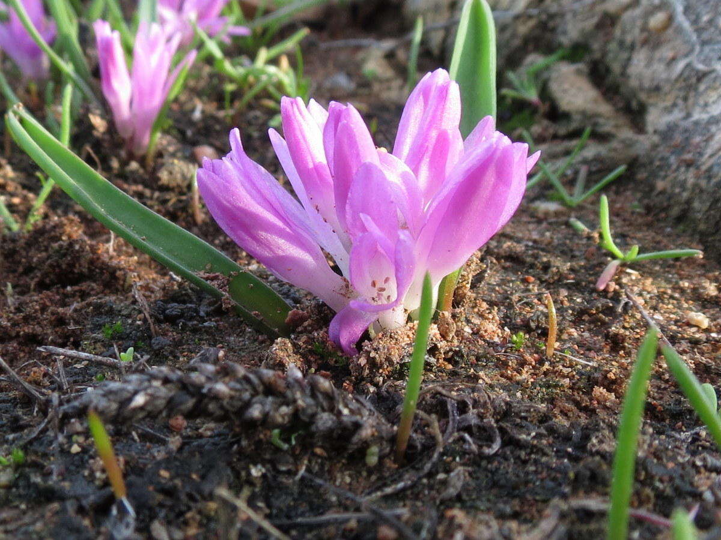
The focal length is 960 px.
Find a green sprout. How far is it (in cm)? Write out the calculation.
Position in the image: (416, 368)
Edge pixels: (400, 461), (429, 273)
Size in pixels = √((429 − 400)² + (461 − 273)²) = 190 px
Real size ≈ 2.2 cm
Distance from the camera = focal length × real size ÷ size in pixels = 960 × 2.2 ÷ 190 = 11.1 cm
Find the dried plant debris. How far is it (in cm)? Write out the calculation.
Position in the image: (242, 403)
Edge pixels: (63, 406), (392, 429)
Size in pixels = √((392 − 63)² + (429 − 406)²) = 330 px
Real size ≈ 3.9 cm
Distance from the camera = focal length × real size ÷ size in pixels = 960 × 3.9 ÷ 330 = 11.3 cm
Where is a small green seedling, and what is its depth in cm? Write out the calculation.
Position in the image: (631, 251)
Edge pixels: (598, 241), (702, 254)
Size in pixels = √((702 − 598)² + (254 − 241)²) = 105 px
Real size ≈ 1.7 cm
Distance from the camera = focal length × real size ÷ size in pixels = 960 × 1.7 ÷ 105 = 15.5 cm
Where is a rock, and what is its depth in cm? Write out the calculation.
Position in the image: (584, 100)
Edge pixels: (549, 68), (624, 133)
Size in pixels = √((624 − 549)² + (133 − 68)²) = 99 px
Real size ≈ 2.3 cm
Distance from the camera = focal length × real size ÷ size in pixels = 960 × 2.3 ÷ 99 = 22.3 cm
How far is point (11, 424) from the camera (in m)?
0.13
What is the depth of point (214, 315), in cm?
15.5
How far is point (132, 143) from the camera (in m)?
0.21
